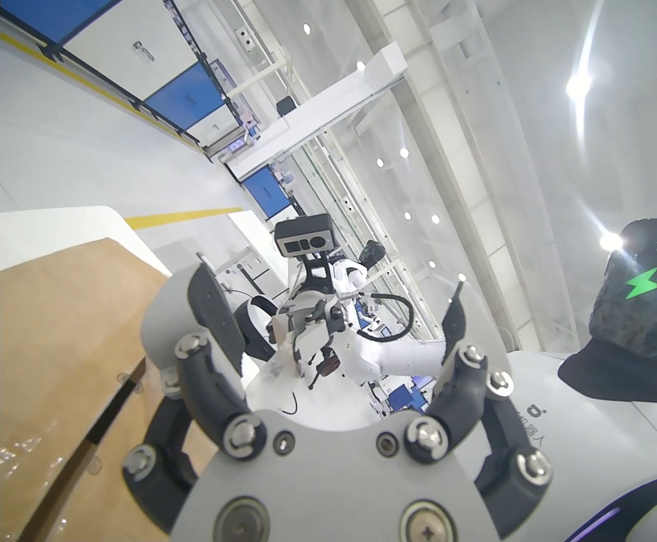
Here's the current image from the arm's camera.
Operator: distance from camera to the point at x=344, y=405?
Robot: About 350.8 cm.
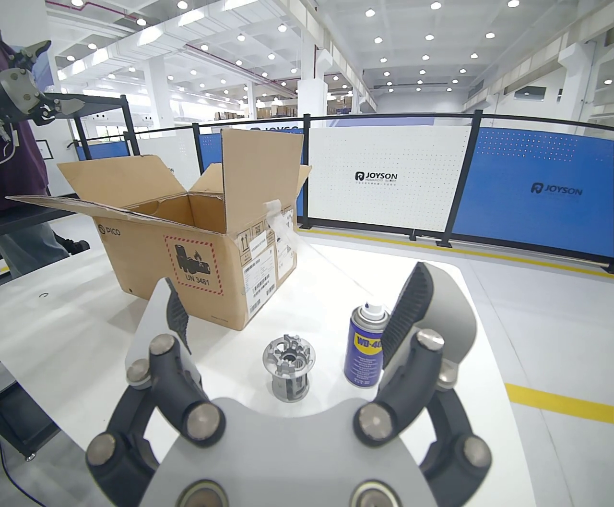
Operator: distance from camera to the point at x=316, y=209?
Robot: About 267.9 cm.
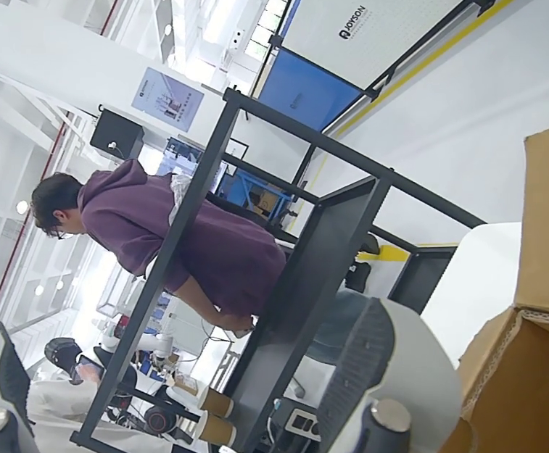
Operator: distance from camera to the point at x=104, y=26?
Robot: About 434.4 cm.
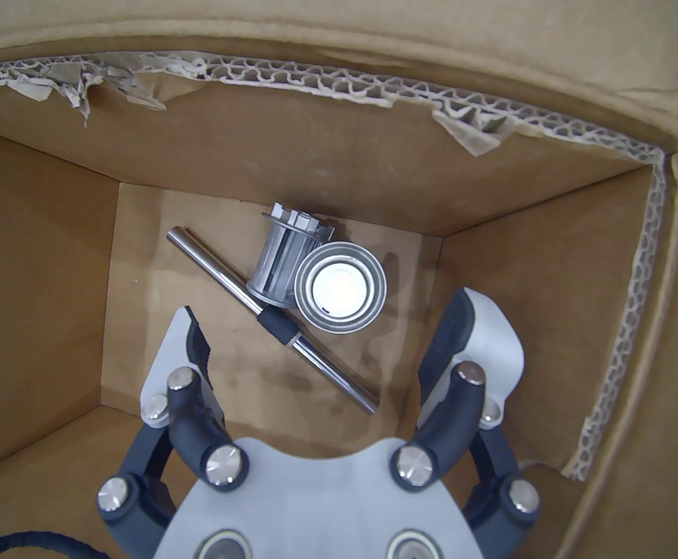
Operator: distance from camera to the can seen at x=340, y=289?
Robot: About 11.4 cm.
